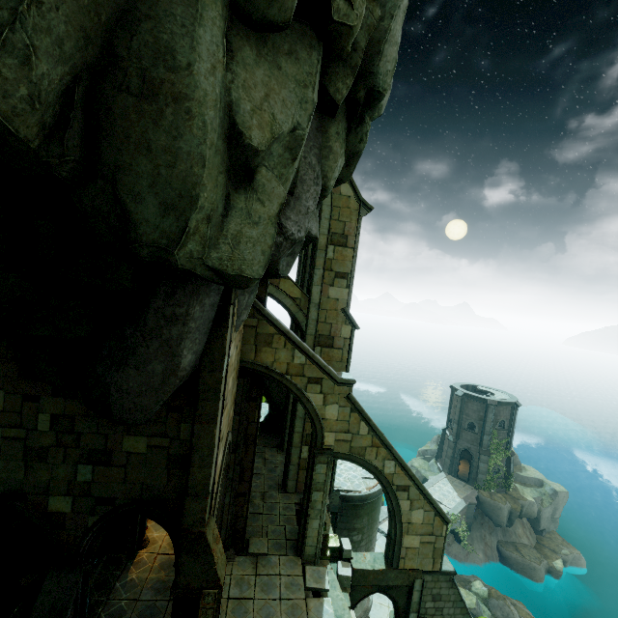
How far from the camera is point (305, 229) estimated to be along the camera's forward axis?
8.64 meters

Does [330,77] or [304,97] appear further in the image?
[330,77]

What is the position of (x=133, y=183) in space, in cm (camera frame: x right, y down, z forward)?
(-293, -209, 517)

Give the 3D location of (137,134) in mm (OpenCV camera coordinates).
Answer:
(-2695, -2741, 4859)

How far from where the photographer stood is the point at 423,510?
42.6 feet

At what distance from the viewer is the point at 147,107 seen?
4.72m

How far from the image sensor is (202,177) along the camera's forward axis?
5.26 metres

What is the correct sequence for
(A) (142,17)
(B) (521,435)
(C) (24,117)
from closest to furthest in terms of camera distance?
(C) (24,117) < (A) (142,17) < (B) (521,435)

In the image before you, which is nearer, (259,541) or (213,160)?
(213,160)

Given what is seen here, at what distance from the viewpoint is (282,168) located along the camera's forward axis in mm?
6695

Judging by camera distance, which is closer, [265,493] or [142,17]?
[142,17]

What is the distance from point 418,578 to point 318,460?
7.02 m

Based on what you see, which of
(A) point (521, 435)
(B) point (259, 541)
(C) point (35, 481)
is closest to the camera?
(C) point (35, 481)

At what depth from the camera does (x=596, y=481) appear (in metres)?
62.8

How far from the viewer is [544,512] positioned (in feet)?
111

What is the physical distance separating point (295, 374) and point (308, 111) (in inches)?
340

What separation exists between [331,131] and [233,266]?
539cm

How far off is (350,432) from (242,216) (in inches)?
380

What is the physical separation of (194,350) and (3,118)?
484cm

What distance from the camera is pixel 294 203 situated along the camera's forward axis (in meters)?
8.13

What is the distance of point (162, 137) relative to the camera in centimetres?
493

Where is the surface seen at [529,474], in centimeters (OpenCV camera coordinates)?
(2682, 2013, 3756)

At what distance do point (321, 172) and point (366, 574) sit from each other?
612 inches
